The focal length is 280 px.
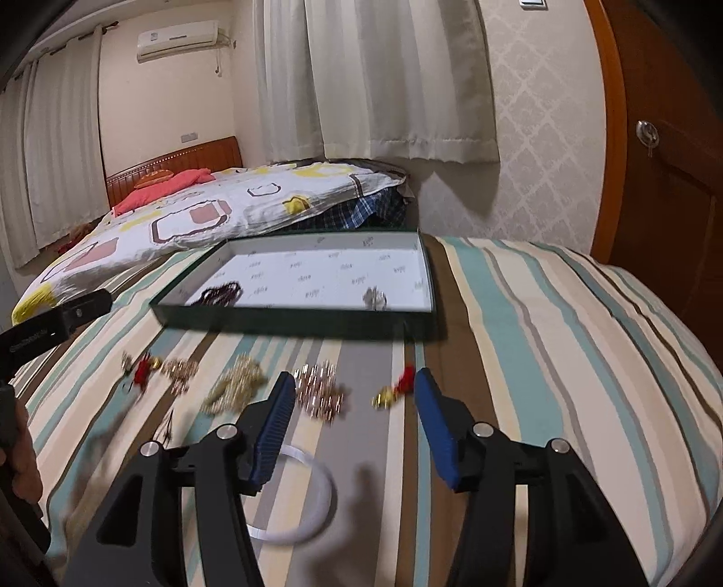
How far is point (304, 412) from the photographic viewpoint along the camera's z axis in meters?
0.191

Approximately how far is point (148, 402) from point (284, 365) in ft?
0.463

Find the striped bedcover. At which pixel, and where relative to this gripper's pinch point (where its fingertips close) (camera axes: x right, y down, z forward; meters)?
(542,361), offset (0.170, 0.010, 0.075)

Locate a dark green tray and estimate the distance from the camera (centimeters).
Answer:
[289, 323], 25.4 centimeters

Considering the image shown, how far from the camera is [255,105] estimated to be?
5.753ft

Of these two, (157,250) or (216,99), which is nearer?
(157,250)

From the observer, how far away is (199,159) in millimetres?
2082

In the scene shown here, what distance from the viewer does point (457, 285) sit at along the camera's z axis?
0.318 m

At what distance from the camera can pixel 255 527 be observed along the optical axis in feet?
0.383

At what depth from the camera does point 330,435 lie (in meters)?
0.174

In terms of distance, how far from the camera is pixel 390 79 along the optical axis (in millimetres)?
715

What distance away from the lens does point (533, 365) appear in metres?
0.203

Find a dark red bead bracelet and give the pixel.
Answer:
(222,292)

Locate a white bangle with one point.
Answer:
(302, 496)

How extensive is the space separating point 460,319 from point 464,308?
23mm

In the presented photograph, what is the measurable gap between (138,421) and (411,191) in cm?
108.4

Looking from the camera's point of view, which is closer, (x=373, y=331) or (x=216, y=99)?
(x=373, y=331)

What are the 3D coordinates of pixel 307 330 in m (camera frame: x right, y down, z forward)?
(-0.042, 0.020, 0.256)

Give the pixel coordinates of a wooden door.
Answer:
[668,158]

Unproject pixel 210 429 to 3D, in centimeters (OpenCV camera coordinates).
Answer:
(-10.8, 9.2, 17.7)

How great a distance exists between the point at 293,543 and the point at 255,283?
319mm

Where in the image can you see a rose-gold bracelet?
(318, 393)

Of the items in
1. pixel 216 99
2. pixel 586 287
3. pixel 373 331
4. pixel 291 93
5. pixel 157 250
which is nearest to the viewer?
pixel 373 331
